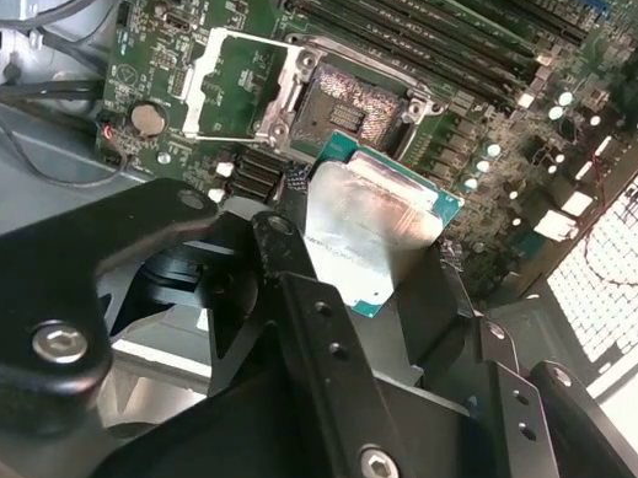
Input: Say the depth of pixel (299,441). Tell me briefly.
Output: About 2.6 in.
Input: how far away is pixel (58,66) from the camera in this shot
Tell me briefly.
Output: Depth: 12.3 in.
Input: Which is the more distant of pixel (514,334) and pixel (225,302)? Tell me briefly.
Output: pixel (514,334)
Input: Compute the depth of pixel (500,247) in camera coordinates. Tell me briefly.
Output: I'd estimate 13.9 in.
